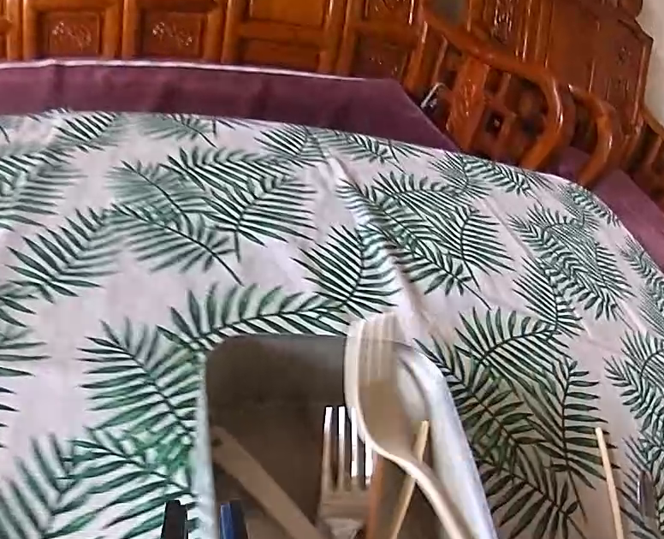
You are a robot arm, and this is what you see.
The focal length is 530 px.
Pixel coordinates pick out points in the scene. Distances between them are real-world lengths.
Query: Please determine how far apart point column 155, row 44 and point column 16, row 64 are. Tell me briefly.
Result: Just about 30.3 cm.
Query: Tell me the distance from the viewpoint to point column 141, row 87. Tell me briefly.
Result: That's 88.8 cm.
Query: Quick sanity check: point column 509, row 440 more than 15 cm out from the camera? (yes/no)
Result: Yes.
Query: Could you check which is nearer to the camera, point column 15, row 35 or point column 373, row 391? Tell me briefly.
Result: Point column 373, row 391.
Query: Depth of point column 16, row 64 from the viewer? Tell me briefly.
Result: Close to 91.2 cm.
